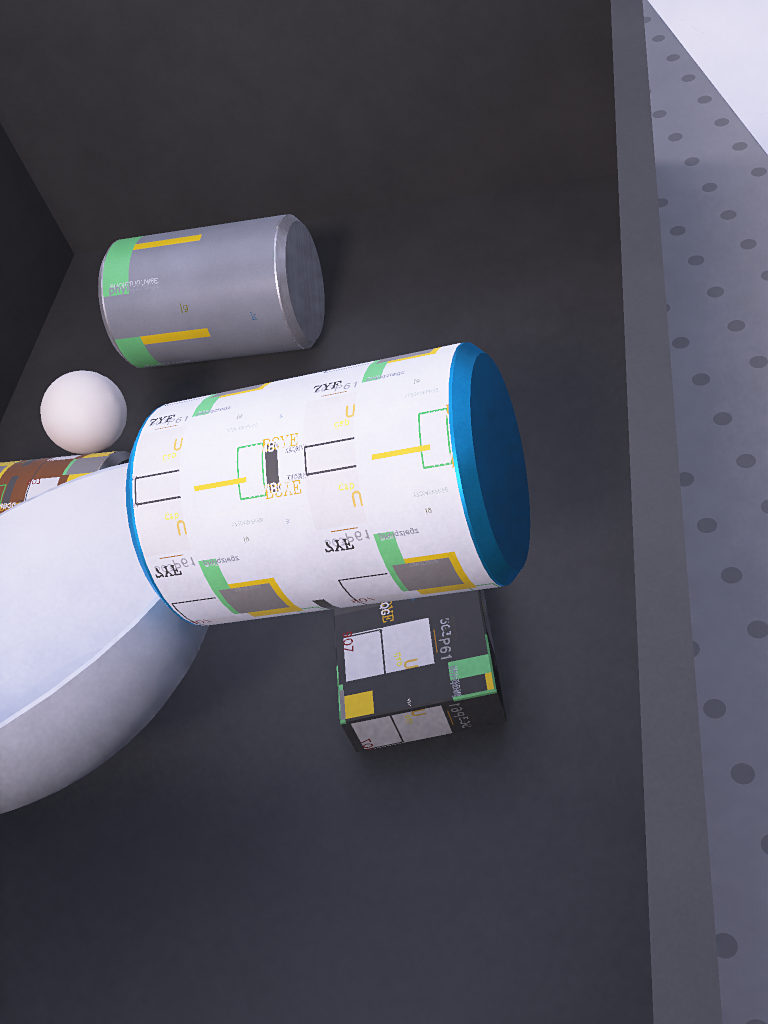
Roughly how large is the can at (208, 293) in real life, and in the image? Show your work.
Actual size ≈ 12.6 cm
Endpoints: (100, 309), (322, 277)
Size in the image = √((322 - 100)² + (309 - 277)²) = 224 px
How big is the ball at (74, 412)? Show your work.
Actual size ≈ 3.9 cm
Endpoints: (41, 412), (126, 412)
Size in the image = 126 - 41 = 85 px
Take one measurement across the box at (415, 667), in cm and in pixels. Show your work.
Actual size ≈ 6.6 cm
Endpoints: (337, 681), (494, 654)
Size in the image = √((494 - 337)² + (681 - 654)²) = 159 px
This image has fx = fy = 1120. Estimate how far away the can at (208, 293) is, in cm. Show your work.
Distance from the camera = focal length · actual size / size in the image = 1120 · 12.6 / 224 = 63.0 cm
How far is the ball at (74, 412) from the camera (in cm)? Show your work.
Distance from the camera = focal length · actual size / size in the image = 1120 · 3.9 / 85 = 51.4 cm
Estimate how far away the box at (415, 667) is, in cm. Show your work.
Distance from the camera = focal length · actual size / size in the image = 1120 · 6.6 / 159 = 46.5 cm
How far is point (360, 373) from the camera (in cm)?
32.9
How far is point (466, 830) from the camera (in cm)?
43.5
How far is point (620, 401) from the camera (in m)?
0.558
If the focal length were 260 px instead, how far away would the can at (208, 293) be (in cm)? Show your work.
Distance from the camera = focal length · actual size / size in the image = 260 · 12.6 / 224 = 14.6 cm
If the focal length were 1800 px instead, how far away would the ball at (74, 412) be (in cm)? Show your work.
Distance from the camera = focal length · actual size / size in the image = 1800 · 3.9 / 85 = 82.6 cm
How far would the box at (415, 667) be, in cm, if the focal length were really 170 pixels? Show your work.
Distance from the camera = focal length · actual size / size in the image = 170 · 6.6 / 159 = 7.1 cm
